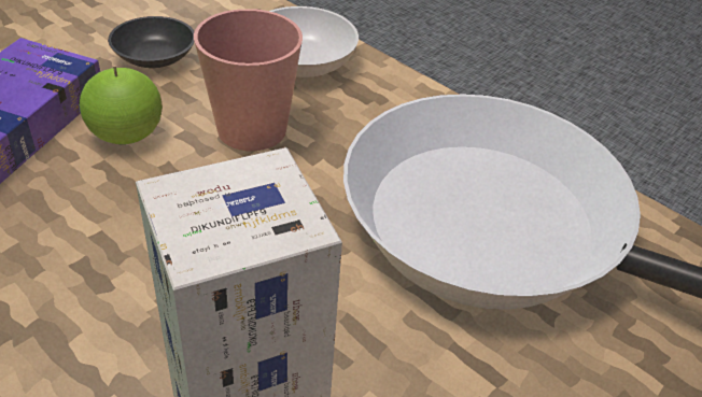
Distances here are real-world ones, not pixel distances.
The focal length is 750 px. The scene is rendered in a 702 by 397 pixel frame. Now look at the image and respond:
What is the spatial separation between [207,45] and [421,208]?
234mm

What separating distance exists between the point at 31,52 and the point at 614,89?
1.982 meters

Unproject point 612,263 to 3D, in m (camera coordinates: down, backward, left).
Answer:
(0.048, -0.546, -0.193)

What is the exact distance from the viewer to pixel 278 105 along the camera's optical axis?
2.133 feet

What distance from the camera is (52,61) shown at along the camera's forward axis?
69.6 centimetres

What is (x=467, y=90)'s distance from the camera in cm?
226.5

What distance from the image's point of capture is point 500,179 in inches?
26.24

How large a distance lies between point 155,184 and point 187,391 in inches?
3.83

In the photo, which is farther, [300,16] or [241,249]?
[300,16]

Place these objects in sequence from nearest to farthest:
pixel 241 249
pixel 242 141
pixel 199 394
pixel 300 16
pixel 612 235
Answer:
pixel 241 249 < pixel 199 394 < pixel 612 235 < pixel 242 141 < pixel 300 16

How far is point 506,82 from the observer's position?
2.313 m

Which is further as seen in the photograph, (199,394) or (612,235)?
(612,235)

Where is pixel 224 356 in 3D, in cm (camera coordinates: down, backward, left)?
(7.2, -34.3, 5.7)

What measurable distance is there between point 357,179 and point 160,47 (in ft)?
0.986

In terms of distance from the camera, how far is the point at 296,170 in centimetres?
35.5

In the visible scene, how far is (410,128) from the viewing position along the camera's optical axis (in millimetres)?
677

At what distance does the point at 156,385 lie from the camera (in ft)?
1.641
